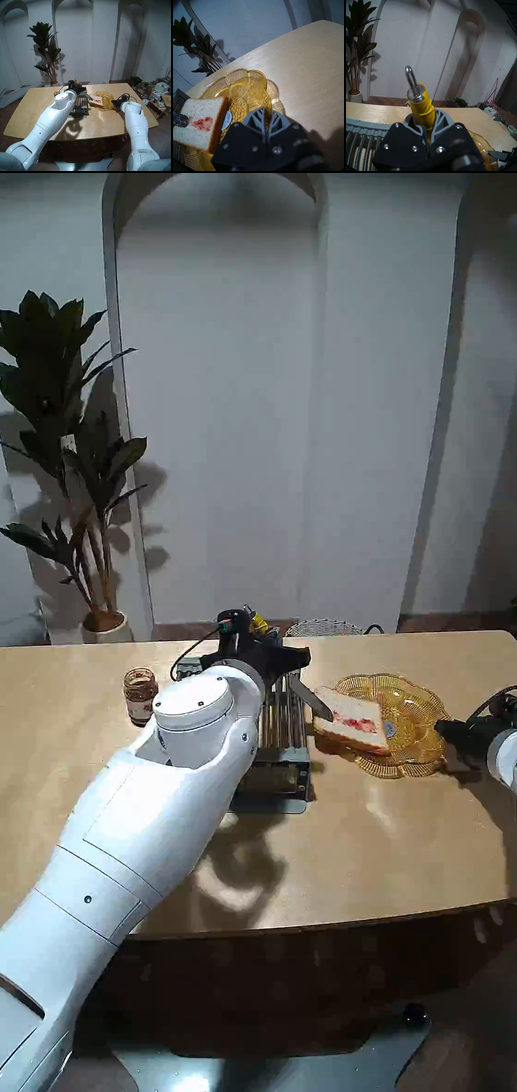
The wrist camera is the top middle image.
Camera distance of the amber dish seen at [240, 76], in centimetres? 19.3 cm.
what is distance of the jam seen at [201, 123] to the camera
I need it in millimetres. 136 mm.
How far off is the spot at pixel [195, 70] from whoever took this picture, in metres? 1.324 m.
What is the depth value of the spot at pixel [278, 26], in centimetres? 120.3 cm.
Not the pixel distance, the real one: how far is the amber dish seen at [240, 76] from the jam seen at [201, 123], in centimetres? 11.8 cm.
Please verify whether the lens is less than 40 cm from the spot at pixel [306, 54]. Yes.
